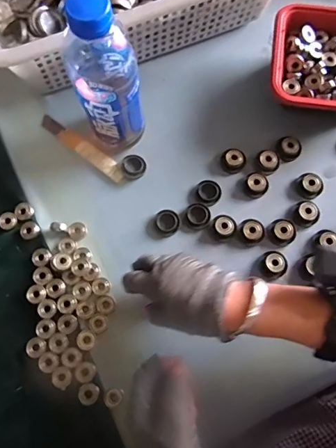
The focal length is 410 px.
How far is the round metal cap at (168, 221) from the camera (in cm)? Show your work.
Opposite edges: (153, 222), (180, 222)
Physical span ≈ 3.2 cm
Span in the image = 180 - 153 = 27 px
Depth = focal length * physical span / span in the image = 410 * 3.2 / 27 = 48.6 cm
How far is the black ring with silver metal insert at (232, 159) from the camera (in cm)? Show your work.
Opposite edges: (220, 160), (246, 160)
Physical span ≈ 3.4 cm
Span in the image = 246 - 220 = 26 px
Depth = focal length * physical span / span in the image = 410 * 3.4 / 26 = 53.6 cm
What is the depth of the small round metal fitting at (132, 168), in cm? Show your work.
Opposite edges: (120, 166), (147, 166)
Physical span ≈ 3.4 cm
Span in the image = 147 - 120 = 27 px
Depth = focal length * physical span / span in the image = 410 * 3.4 / 27 = 51.6 cm
